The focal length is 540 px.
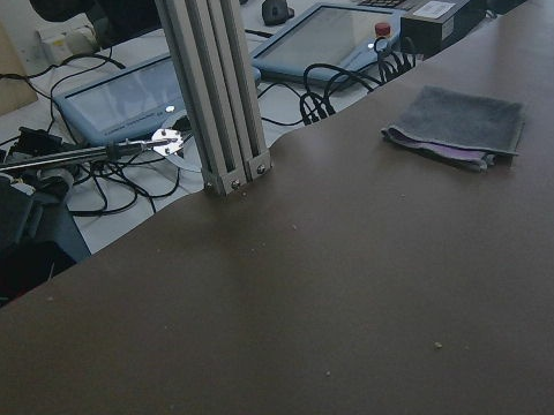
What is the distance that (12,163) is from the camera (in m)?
0.72

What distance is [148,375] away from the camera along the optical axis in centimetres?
38.7

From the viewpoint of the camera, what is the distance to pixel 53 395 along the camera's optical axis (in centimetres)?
38.5

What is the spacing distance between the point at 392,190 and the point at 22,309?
0.34 m

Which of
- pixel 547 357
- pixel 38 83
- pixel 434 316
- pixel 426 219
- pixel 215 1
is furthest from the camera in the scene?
pixel 38 83

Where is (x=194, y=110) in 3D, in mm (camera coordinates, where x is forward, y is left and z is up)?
(474, 72, 85)

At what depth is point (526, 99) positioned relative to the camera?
606mm

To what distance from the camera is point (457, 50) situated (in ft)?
2.38

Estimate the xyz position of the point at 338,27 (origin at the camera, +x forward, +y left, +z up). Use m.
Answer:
(1.031, -0.120, 0.351)

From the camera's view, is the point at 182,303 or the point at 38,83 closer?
the point at 182,303

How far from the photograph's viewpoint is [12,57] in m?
0.92

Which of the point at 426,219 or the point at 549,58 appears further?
the point at 549,58

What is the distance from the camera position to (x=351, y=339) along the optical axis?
1.269ft

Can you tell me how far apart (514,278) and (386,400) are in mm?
148

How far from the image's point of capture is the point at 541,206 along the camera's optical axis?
46.6 cm

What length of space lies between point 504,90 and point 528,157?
0.464 feet

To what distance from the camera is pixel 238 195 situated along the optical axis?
0.53m

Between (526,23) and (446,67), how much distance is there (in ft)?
0.64

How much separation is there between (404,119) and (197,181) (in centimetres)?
29.1

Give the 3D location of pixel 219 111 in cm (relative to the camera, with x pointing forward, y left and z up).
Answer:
(47.8, 5.0, 8.5)

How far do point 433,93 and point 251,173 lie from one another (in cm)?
24.6

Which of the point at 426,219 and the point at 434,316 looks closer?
the point at 434,316

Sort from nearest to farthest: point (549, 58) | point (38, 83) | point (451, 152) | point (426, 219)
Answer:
1. point (426, 219)
2. point (451, 152)
3. point (549, 58)
4. point (38, 83)
